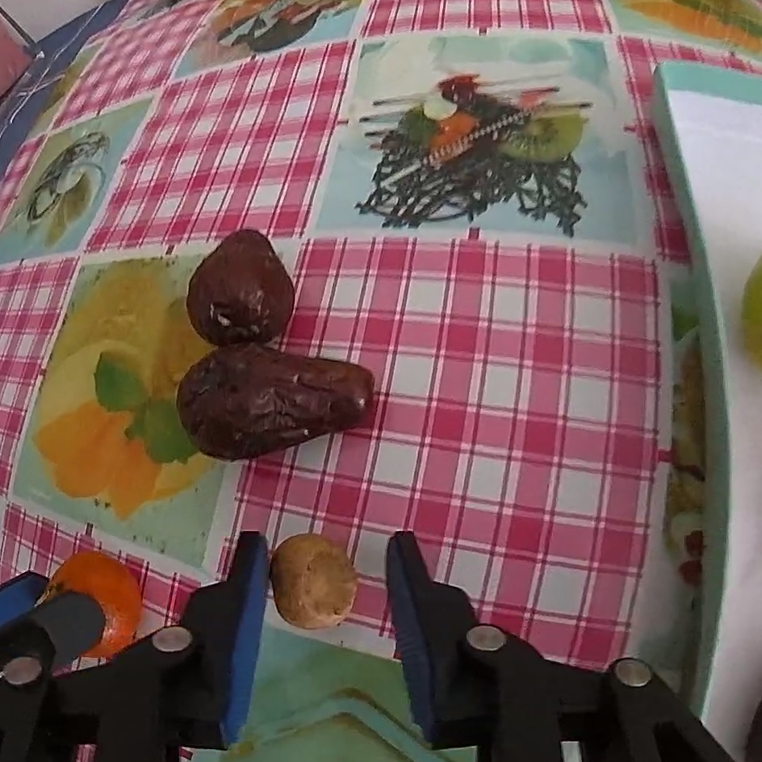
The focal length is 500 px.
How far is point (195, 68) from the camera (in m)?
0.236
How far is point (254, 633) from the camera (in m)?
0.091
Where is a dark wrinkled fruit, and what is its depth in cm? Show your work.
Pixel: (249, 401)
Edges: (177, 408), (372, 388)
Size in the image = √((372 - 177)² + (408 - 388)²) = 196 px
Real size ≈ 5.5 cm
Distance from the camera = focal length × real size / size in the image = 500 × 5.5 / 196 = 14.0 cm
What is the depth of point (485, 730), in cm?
6.3
